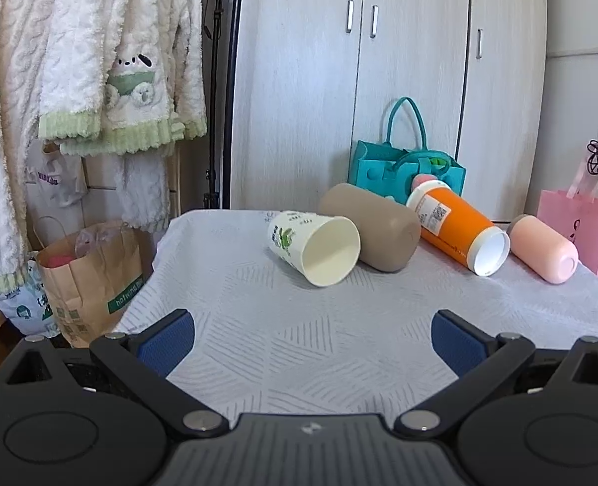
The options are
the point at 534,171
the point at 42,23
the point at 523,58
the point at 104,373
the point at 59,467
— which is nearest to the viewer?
the point at 59,467

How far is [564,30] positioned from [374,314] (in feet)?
4.147

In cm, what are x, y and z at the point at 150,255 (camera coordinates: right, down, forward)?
(-51.4, 4.6, 122.0)

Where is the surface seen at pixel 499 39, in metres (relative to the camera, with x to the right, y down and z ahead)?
(0.645, -0.648, 0.933)

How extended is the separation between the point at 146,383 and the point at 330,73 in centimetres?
100.9

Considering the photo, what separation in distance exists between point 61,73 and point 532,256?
0.765m

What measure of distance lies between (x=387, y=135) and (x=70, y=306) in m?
0.983

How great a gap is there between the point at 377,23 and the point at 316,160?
0.437 meters

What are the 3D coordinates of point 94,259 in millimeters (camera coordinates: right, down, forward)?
(-533, 48, 866)

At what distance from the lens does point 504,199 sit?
116.1cm

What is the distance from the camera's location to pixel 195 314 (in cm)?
29.7

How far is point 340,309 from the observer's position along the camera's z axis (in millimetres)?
325

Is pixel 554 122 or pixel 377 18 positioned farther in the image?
pixel 554 122

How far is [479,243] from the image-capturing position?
377 millimetres

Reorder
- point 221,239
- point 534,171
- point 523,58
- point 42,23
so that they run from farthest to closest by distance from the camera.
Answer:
point 534,171
point 523,58
point 42,23
point 221,239

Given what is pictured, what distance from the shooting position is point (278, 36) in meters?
0.886

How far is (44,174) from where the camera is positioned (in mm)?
985

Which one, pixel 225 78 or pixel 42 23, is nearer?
pixel 42 23

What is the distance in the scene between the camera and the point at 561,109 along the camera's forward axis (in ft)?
3.153

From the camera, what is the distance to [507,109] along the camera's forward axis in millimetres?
1032

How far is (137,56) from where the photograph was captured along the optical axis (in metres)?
0.596

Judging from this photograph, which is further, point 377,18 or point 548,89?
point 548,89

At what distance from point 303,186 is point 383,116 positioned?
0.309m
